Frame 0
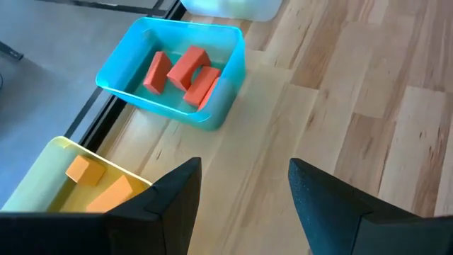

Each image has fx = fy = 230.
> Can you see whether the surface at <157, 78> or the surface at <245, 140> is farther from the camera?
the surface at <157, 78>
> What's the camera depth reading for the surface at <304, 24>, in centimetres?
33.5 centimeters
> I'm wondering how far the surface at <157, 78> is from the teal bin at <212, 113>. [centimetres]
13.4 centimeters
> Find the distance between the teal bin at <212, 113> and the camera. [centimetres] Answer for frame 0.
26.2 centimeters
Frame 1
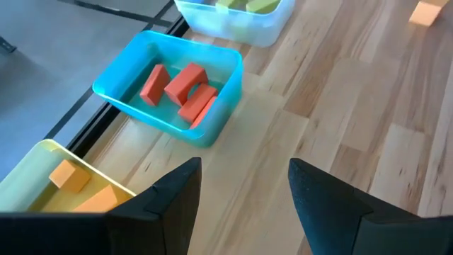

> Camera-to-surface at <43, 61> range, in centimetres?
207.4 centimeters
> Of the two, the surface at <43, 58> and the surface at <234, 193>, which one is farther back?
the surface at <43, 58>
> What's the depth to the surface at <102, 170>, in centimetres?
32.4 centimeters
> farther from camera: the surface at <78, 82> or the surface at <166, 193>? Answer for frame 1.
the surface at <78, 82>
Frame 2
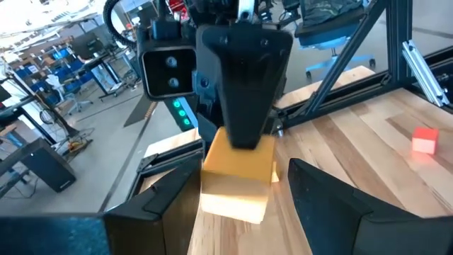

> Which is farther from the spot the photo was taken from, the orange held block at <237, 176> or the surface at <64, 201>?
the surface at <64, 201>
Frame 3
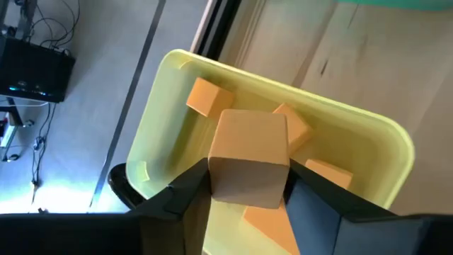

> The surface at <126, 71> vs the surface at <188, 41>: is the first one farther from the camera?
yes
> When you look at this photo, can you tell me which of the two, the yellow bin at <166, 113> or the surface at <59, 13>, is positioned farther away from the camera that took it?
the surface at <59, 13>
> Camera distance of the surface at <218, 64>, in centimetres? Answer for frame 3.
16.5 centimeters
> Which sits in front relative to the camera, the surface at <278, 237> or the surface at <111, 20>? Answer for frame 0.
the surface at <278, 237>
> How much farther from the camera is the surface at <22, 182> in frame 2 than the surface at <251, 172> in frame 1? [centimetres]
311.2 centimeters
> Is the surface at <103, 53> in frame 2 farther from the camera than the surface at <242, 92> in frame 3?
yes
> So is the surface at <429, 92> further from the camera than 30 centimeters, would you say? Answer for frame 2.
yes
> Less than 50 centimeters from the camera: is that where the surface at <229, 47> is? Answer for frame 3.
yes
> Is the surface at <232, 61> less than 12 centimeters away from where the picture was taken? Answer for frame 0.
no
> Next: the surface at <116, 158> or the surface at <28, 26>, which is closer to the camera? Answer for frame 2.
the surface at <116, 158>
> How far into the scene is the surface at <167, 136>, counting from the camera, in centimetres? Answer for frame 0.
32.2 centimeters
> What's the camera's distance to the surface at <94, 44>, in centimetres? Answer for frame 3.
204.1 centimeters
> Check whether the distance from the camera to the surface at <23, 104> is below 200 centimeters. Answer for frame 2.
no
